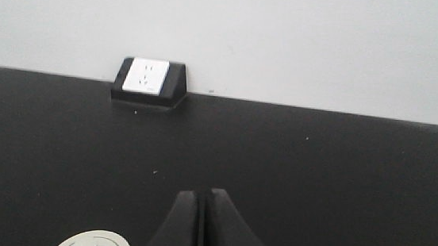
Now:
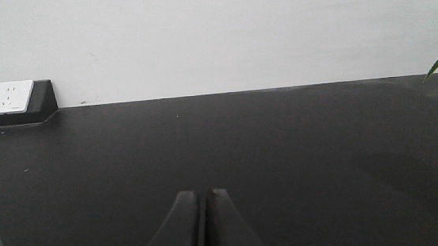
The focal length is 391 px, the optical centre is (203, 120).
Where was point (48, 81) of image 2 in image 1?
[183, 66]
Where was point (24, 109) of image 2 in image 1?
[157, 92]
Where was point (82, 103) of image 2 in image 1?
[210, 92]
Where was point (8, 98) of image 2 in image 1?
[145, 76]
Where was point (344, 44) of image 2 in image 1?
out of view
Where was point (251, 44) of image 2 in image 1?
[411, 70]
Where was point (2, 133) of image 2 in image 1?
[135, 113]
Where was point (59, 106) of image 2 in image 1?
[188, 91]
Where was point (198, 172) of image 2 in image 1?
[323, 231]
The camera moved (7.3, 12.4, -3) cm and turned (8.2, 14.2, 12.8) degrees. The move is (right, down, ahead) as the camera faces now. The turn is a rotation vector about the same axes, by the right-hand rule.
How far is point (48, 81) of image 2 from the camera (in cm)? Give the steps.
Match in image 1: (183, 66)
Lens distortion: small
Corrected for the turn = (183, 66) rotated by (-8.2, -14.2, -12.8) degrees = (78, 138)
Shift in y = 138 − 81 = 57 px
Pixels from centre = 138 − 120 = 18 px
Depth = (focal length × move down − pixels from centre × move ahead) ÷ shift = (391 × 12.4 − 18 × (-3)) ÷ 57 = (4848.4 − (-54)) ÷ 57 = 4902.4 ÷ 57 = 86.0 cm
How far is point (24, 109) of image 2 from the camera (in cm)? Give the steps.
Match in image 1: (157, 92)
Lens distortion: small
Corrected for the turn = (157, 92) rotated by (-8.2, -14.2, -12.8) degrees = (55, 171)
Shift in y = 171 − 109 = 62 px
Pixels from centre = 171 − 120 = 51 px
Depth = (focal length × move down − pixels from centre × move ahead) ÷ shift = (391 × 12.4 − 51 × (-3)) ÷ 62 = (4848.4 − (-153)) ÷ 62 = 5001.4 ÷ 62 = 80.7 cm
